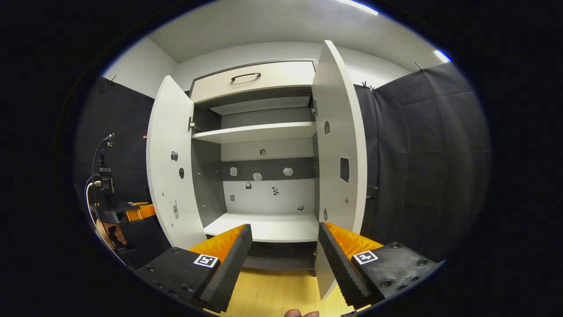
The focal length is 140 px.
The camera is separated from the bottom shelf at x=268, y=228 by 53.8 cm.
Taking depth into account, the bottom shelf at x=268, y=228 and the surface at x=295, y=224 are 12.3 cm apart.
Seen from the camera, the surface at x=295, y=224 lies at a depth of 57.1 cm.
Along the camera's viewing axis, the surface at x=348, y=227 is 17.7 cm out.
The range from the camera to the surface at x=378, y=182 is 86.2 cm.
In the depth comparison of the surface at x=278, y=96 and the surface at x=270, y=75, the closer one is the surface at x=270, y=75.
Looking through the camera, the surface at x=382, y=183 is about 83.0 cm away.
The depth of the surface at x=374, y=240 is 76.5 cm.
